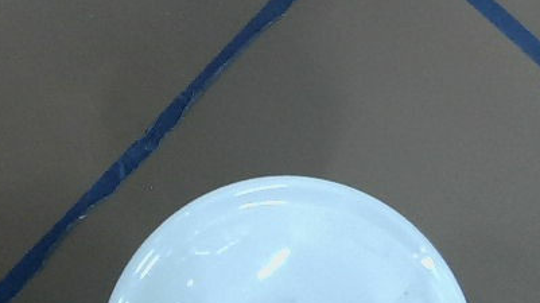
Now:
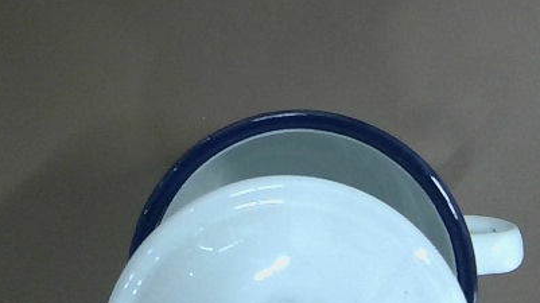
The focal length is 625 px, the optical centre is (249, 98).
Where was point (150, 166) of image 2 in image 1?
out of view
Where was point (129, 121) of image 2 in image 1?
out of view
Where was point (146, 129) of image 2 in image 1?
out of view
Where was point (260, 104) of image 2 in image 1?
out of view
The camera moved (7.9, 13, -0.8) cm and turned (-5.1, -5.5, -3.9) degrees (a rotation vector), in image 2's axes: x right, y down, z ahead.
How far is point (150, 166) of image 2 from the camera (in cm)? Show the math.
In image 1: out of view, so can't triangulate
Depth ≈ 30.1 cm
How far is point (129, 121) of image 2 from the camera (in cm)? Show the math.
In image 1: out of view, so can't triangulate
Depth ≈ 30.2 cm
